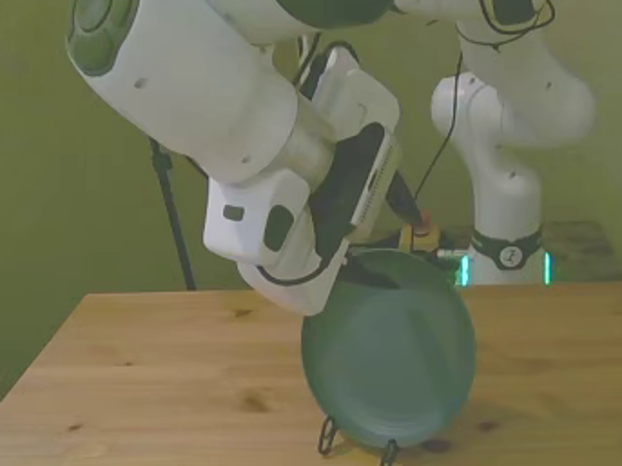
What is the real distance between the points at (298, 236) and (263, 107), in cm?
11.2
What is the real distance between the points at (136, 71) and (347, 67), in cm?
19.1
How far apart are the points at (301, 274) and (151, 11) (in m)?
0.219
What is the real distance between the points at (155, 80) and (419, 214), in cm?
31.1
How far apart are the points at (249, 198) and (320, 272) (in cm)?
9.5
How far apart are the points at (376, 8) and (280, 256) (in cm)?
18.2
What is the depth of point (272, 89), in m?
0.467
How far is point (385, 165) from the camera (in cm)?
61.3
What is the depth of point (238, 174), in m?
0.481
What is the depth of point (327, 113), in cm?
53.8
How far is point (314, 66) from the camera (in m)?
0.535
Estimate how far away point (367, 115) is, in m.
0.570
